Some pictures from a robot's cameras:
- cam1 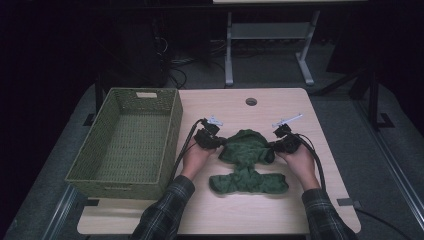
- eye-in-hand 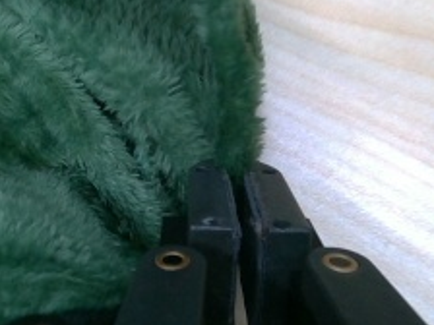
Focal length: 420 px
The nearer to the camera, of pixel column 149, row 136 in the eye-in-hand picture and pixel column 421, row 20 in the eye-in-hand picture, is pixel column 149, row 136 in the eye-in-hand picture.
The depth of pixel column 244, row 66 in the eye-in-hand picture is 10.2 centimetres.
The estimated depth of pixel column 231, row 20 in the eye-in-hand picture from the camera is 10.0 centimetres.
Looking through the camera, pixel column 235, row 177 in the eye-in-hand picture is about 10.0 centimetres away.
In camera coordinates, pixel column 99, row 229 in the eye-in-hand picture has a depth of 9.4 centimetres.
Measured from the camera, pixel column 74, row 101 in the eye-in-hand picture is 10.1 centimetres away.
